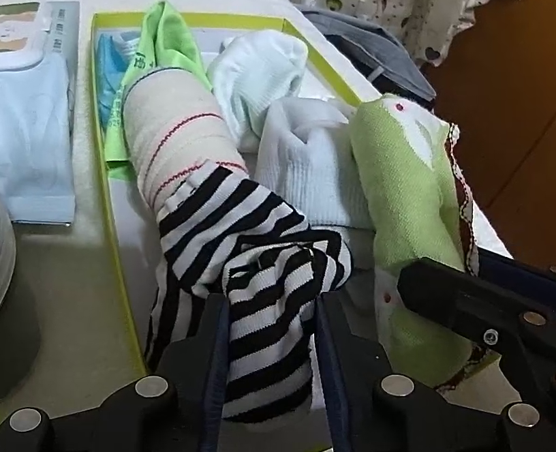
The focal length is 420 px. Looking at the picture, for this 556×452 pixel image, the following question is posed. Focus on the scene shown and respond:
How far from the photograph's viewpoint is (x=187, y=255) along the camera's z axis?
142mm

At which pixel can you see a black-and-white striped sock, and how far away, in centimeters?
(250,272), 12.6 centimeters

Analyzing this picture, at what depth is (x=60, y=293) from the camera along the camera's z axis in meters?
0.155

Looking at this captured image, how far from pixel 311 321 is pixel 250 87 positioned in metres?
0.133

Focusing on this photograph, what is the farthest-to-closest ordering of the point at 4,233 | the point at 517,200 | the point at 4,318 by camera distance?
the point at 517,200 → the point at 4,318 → the point at 4,233

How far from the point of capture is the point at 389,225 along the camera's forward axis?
0.140 m

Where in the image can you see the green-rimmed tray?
[109,183]

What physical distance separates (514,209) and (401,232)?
917mm

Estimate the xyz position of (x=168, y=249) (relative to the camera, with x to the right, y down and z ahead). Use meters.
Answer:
(-0.038, 0.009, 0.144)

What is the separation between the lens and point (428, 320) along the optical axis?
0.135 m

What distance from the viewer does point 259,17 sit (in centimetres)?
29.7

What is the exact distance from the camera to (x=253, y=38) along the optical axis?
213 mm

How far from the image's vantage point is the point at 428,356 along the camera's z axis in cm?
13.5

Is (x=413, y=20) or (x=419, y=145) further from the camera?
(x=413, y=20)

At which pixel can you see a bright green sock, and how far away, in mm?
(168, 40), 196 mm

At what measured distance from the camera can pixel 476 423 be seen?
0.070 meters

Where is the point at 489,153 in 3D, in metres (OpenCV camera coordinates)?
(0.516, -0.170, 0.920)

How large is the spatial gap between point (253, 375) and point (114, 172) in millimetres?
127

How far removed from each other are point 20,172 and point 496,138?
39.09 inches

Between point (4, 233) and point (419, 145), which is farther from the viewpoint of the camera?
point (419, 145)
